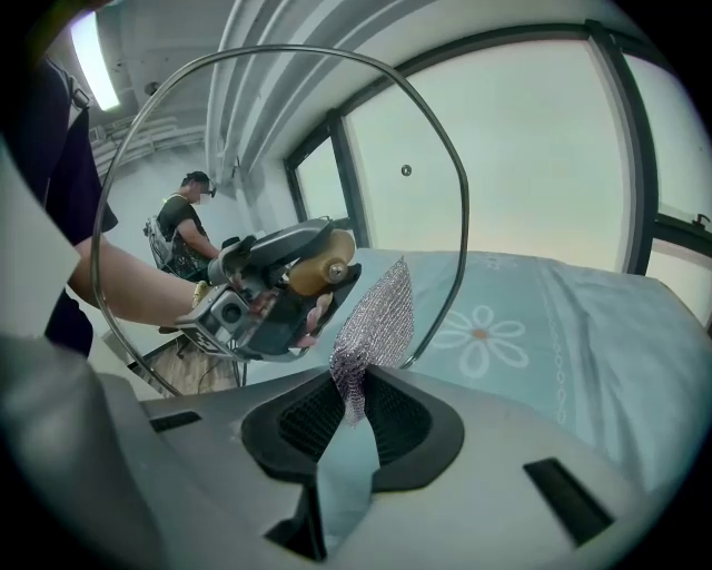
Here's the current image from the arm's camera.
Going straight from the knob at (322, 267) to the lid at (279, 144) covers 185.3 cm.
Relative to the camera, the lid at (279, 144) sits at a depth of 124.1 cm.
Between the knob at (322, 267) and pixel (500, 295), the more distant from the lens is pixel (500, 295).
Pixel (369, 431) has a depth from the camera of 14.3 cm.
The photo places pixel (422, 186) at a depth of 88.2 cm.
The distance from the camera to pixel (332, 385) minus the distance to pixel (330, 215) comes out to -149.9 cm.
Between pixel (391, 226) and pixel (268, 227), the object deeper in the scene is pixel (268, 227).
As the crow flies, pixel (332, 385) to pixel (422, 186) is 110.1 cm.
